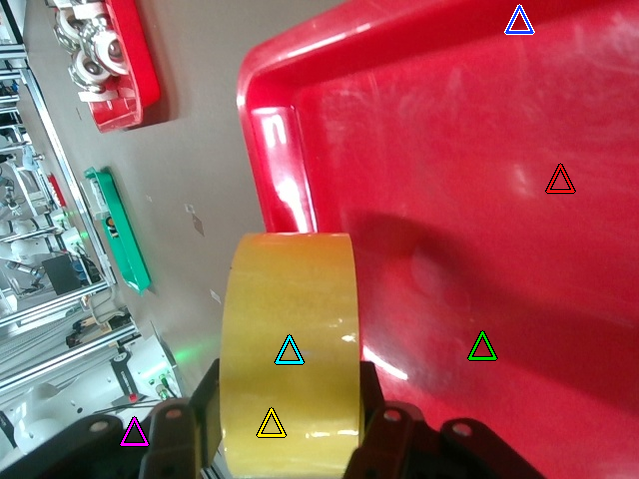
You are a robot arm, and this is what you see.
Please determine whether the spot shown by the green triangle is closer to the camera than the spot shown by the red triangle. no
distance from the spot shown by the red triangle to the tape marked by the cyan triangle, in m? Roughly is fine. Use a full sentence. The straight-line distance between the spot shown by the red triangle and the tape marked by the cyan triangle is 0.11 m.
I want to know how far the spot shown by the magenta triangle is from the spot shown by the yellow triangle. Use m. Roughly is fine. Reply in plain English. Straight-line distance, the spot shown by the magenta triangle to the spot shown by the yellow triangle: 0.04 m.
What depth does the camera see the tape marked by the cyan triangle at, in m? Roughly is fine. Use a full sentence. In this image, the depth of the tape marked by the cyan triangle is roughly 0.13 m.
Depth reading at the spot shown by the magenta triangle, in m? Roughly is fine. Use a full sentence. From where the picture was taken, the spot shown by the magenta triangle is about 0.11 m away.
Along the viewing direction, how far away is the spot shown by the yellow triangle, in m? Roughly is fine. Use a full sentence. The spot shown by the yellow triangle lies at roughly 0.13 m from the camera.
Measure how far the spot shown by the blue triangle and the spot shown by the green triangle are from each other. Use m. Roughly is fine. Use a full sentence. From the spot shown by the blue triangle to the spot shown by the green triangle it is 0.14 m.
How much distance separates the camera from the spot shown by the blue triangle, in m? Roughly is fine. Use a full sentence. The spot shown by the blue triangle appears at a camera distance of 0.13 m.
